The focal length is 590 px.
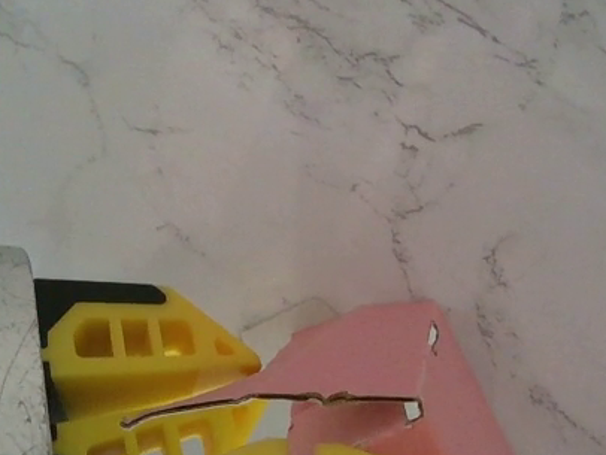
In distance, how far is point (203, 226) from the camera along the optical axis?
0.237 metres

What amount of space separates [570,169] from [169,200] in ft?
0.500

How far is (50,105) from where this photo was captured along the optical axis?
250 mm

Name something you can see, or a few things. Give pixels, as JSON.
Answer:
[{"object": "box", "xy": [421, 366]}]

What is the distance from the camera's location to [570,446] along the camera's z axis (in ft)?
0.685

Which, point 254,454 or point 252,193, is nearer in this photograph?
point 254,454

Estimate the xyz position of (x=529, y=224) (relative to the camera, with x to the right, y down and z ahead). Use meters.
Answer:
(0.081, -0.001, 0.210)

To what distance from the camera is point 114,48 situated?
24.3cm

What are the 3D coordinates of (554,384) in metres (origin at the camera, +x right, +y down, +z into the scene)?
(0.091, 0.056, 0.210)

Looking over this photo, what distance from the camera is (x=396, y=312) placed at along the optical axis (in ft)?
0.676

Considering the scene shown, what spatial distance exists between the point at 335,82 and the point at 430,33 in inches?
1.53

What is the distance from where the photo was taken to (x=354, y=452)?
8.4 cm

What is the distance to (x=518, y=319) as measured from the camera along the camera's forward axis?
0.212m

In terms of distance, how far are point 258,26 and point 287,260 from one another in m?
0.092

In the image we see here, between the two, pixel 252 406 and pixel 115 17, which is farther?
pixel 115 17

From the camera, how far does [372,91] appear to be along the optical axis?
22.1 cm

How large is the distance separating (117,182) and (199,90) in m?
0.052

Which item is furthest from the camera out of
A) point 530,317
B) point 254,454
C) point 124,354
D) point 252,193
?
point 252,193
